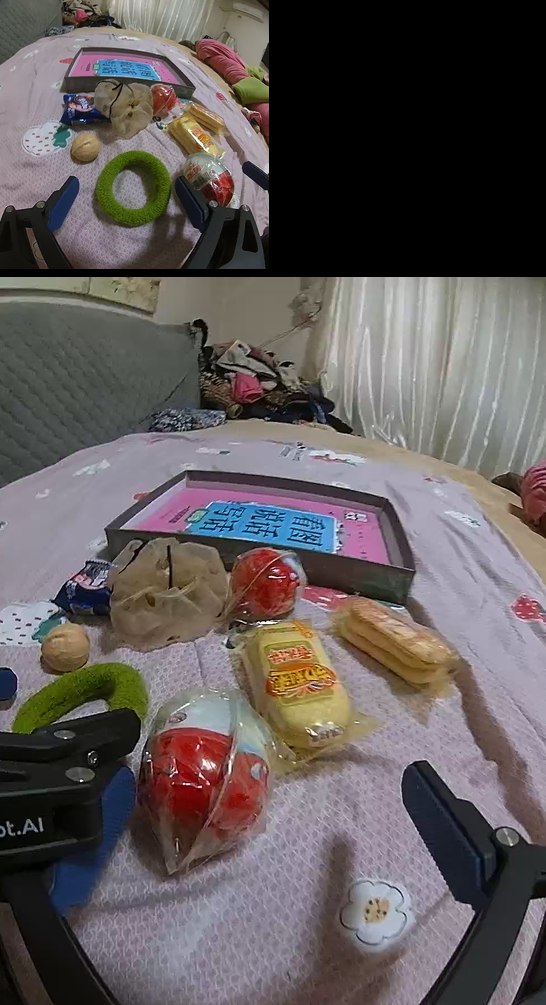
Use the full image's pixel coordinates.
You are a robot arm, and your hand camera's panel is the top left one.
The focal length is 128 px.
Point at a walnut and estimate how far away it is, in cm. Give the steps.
Location: (85, 147)
Opposite edges: (79, 160), (92, 133)
Span in the image = sqrt((92 - 79)**2 + (160 - 133)**2) = 30 px
True span ~ 3.3 cm
Distance from the camera = focal length * true span / span in the image = 128 * 3.3 / 30 = 14.1 cm
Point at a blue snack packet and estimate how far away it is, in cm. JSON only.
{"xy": [79, 109], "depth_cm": 15.8}
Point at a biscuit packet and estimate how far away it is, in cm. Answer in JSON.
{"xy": [206, 117], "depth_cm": 20.2}
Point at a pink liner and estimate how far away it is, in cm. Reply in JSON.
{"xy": [128, 68], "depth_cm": 31.6}
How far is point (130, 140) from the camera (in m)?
0.169
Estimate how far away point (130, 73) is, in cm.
29.9
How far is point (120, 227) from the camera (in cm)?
10.1
